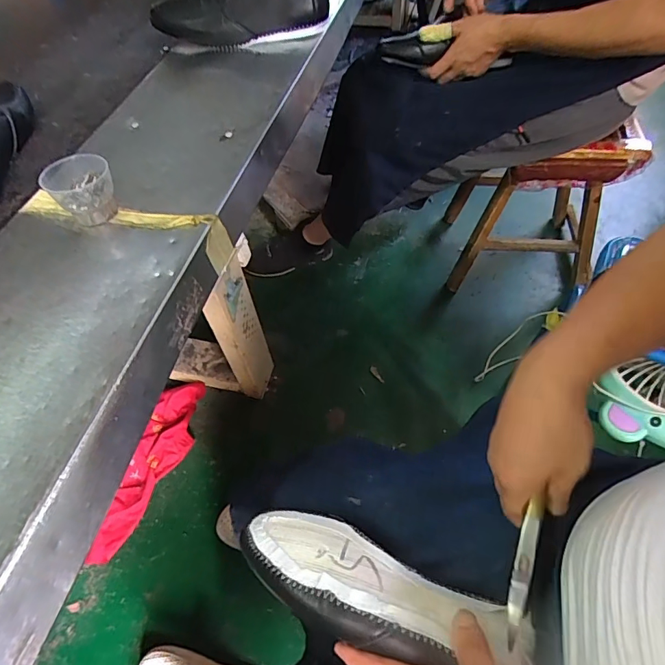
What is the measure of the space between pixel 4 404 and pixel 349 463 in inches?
12.85

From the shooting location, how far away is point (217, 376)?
1044 mm

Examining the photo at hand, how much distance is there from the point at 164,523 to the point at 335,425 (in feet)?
1.406

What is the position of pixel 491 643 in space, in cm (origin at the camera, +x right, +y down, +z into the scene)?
(12.1, 23.5, 33.7)

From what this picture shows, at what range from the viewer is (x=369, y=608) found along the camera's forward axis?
35.2cm

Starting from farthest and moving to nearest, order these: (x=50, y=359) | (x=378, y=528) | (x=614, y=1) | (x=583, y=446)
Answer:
1. (x=614, y=1)
2. (x=378, y=528)
3. (x=50, y=359)
4. (x=583, y=446)

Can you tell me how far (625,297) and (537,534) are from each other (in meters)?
0.196

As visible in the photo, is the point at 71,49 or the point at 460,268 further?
the point at 460,268

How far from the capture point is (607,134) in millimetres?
878

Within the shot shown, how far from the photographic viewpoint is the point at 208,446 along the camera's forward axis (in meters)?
1.042

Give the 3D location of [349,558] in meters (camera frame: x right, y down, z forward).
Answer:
(0.015, 0.198, 0.389)

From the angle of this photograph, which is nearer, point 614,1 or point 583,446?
point 583,446

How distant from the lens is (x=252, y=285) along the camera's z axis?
4.185 ft

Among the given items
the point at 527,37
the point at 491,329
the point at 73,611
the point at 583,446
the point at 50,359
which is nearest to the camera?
the point at 583,446

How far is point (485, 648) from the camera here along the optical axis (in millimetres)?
328

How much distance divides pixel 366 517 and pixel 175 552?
674 mm

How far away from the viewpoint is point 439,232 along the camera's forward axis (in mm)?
1384

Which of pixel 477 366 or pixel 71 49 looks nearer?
pixel 71 49

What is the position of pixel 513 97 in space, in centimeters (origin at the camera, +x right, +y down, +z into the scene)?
(33.1, -43.1, 81.5)

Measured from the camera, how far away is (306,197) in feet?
4.551

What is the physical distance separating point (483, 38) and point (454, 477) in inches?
30.17

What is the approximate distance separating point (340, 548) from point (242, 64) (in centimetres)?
69.2

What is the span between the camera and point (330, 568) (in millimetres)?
377
